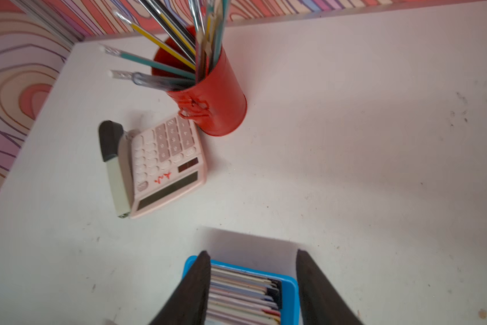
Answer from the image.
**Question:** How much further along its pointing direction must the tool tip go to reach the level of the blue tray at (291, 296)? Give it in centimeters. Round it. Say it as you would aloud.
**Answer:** five centimetres

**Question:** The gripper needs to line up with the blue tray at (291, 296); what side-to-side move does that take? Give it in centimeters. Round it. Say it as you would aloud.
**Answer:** four centimetres to the right

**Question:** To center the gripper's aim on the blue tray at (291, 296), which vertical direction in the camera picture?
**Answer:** down

